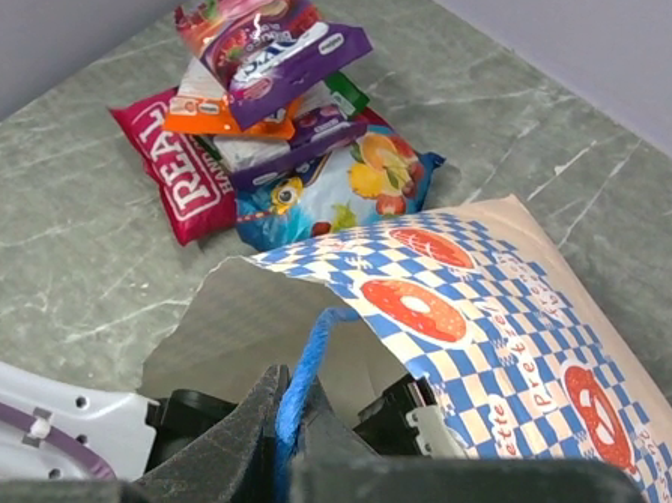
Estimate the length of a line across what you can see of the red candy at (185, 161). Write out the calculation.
True size ~ 6.0 cm
Edge pixels: (153, 178), (205, 151)
Apparent size = sqrt((205 - 153)**2 + (178 - 151)**2) = 59 px
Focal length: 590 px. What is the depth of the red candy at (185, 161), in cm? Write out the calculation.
Distance = focal length * true size / apparent size = 590 * 6.0 / 59 = 60.0 cm
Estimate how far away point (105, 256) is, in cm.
61.5
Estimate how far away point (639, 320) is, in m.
0.537
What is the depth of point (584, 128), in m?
0.629
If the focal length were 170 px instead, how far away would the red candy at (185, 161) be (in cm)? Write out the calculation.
Distance = focal length * true size / apparent size = 170 * 6.0 / 59 = 17.3 cm
